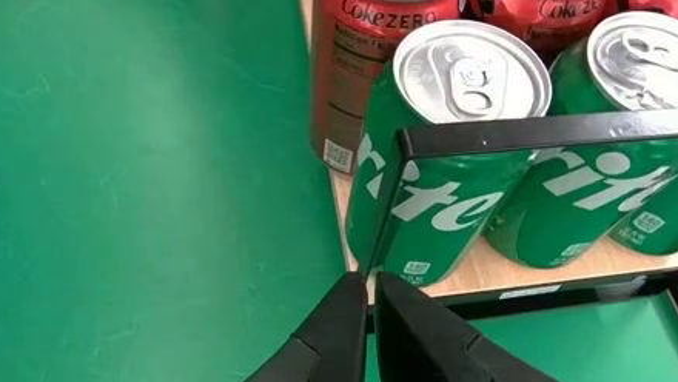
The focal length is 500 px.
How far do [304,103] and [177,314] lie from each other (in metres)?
0.177

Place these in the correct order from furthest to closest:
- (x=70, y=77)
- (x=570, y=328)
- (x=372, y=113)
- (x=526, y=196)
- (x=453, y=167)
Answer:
(x=70, y=77) → (x=570, y=328) → (x=526, y=196) → (x=372, y=113) → (x=453, y=167)

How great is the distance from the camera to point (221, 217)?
321 millimetres

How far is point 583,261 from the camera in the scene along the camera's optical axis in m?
0.271

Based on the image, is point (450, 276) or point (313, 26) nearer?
point (313, 26)

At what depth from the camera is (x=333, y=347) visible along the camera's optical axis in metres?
0.070

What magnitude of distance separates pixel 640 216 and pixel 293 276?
7.47 inches

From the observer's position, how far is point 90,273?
294mm

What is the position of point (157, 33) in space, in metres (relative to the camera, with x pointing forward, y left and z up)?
(0.404, 0.145, 0.126)

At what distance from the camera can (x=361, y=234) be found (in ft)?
0.766

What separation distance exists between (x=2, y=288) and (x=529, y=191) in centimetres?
29.2

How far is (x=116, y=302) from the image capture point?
0.941 feet

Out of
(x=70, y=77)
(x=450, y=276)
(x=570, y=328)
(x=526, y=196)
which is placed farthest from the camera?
(x=70, y=77)

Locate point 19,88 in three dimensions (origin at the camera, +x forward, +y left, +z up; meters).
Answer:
(0.363, 0.233, 0.075)

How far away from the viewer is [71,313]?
281mm

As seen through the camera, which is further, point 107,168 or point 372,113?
point 107,168

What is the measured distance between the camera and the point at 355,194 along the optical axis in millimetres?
223

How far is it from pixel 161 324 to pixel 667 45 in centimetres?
27.4

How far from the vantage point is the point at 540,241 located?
0.240 m

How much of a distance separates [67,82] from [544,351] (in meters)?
0.375

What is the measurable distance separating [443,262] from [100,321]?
0.195m

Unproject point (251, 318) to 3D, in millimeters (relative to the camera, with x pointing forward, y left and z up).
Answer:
(288, 51, -74)

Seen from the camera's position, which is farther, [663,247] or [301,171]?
[301,171]
